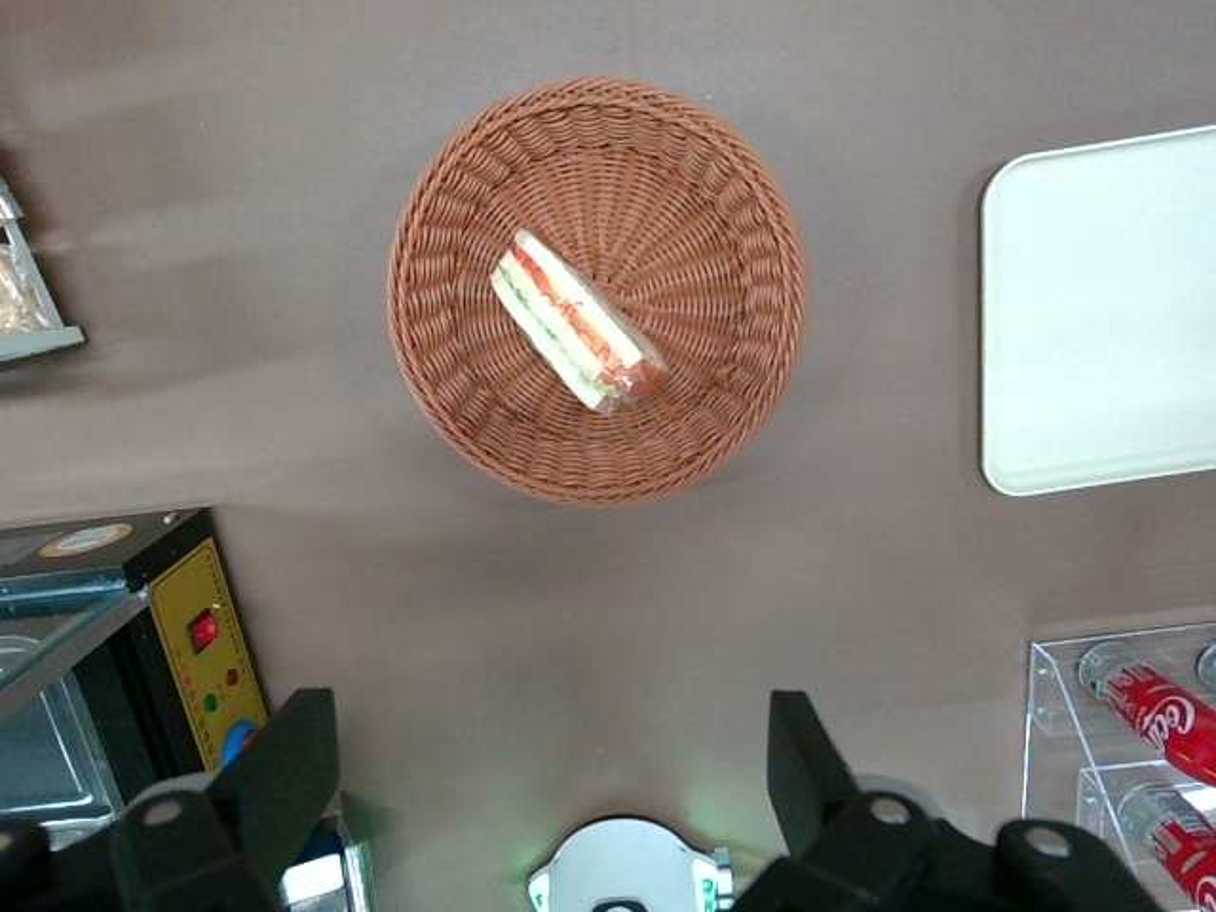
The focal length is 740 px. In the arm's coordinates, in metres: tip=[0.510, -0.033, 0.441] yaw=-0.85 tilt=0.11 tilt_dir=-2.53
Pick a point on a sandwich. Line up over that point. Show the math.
Sandwich: at (572, 323)
Where the gripper would land: (600, 382)
Gap right in the picture ≈ -0.016 m
Gap up in the picture ≈ 0.054 m
Picture right, in the arm's axes = (cos(yaw), sin(yaw)) = (cos(-0.85), sin(-0.85)) = (0.660, -0.751)
Picture up, in the arm's axes = (-sin(yaw), cos(yaw)) = (0.751, 0.660)
Move = gap right × picture right + gap up × picture up = -0.016 × (0.660, -0.751) + 0.054 × (0.751, 0.660) = (0.030, 0.048) m
New position = tip + move = (0.510, -0.033) + (0.030, 0.048) = (0.540, 0.015) m
Length of the move = √(0.030² + 0.048²) = 0.057 m
Lined up already (within 0.02 m)? 0.057 ≥ 0.02, so no
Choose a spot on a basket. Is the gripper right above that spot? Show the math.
Basket: at (477, 407)
Where the gripper would land: (600, 382)
Gap right in the picture ≈ -0.095 m
Gap up in the picture ≈ -0.014 m
Picture right, in the arm's axes = (cos(yaw), sin(yaw)) = (cos(-0.85), sin(-0.85)) = (0.660, -0.751)
Picture up, in the arm's axes = (-sin(yaw), cos(yaw)) = (0.751, 0.660)
Move = gap right × picture right + gap up × picture up = -0.095 × (0.660, -0.751) + (-0.014) × (0.751, 0.660) = (-0.073, 0.062) m
New position = tip + move = (0.510, -0.033) + (-0.073, 0.062) = (0.437, 0.029) m
Length of the move = √((-0.073)² + 0.062²) = 0.096 m
Lined up (within 0.02 m)? 0.096 ≥ 0.02, so no
